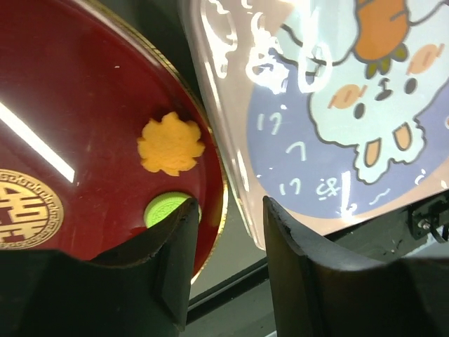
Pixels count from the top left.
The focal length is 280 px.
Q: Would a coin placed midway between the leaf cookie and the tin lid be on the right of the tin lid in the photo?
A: no
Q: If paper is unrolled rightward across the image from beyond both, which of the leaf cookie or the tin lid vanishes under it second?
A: the tin lid
